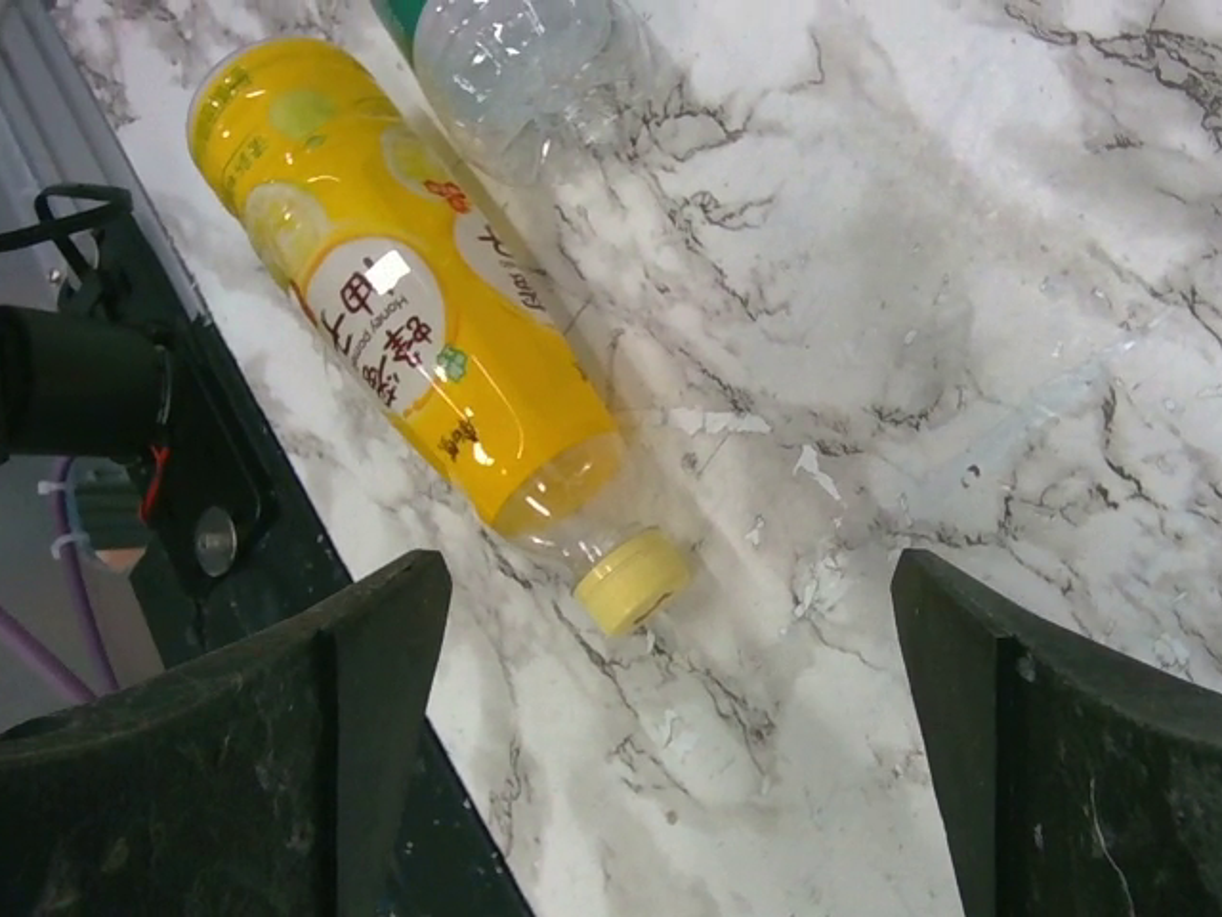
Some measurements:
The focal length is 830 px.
[request] Tell me if the bottle at column 413, row 285 would slide into a 9.9 centimeters opening without touching the sides.
[reply] yes
